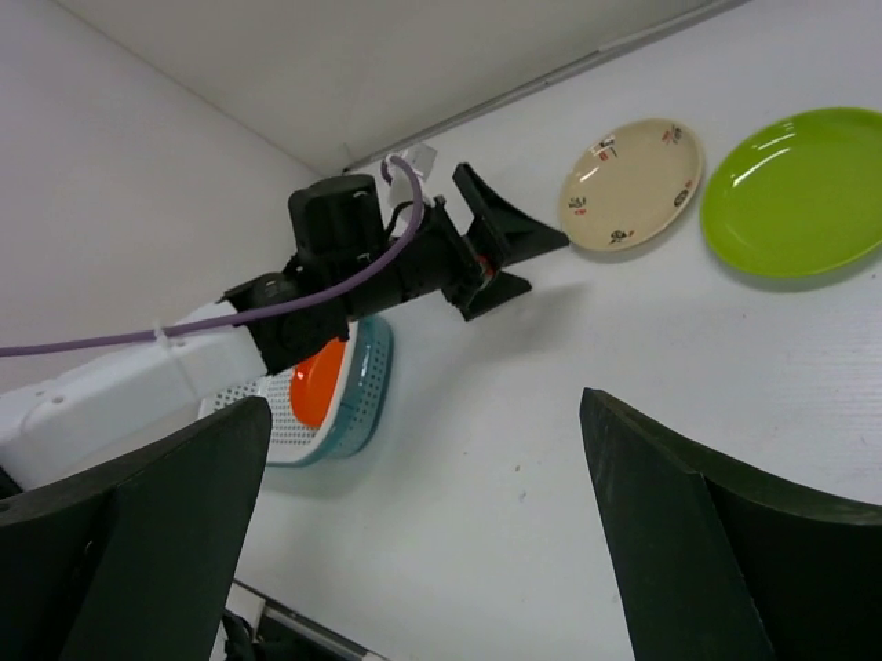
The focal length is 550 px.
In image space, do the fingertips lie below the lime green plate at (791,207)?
Yes.
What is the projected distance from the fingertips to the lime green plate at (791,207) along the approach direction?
27.1 centimetres from the fingertips.
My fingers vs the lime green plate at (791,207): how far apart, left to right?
About 28.4 centimetres right, I think.
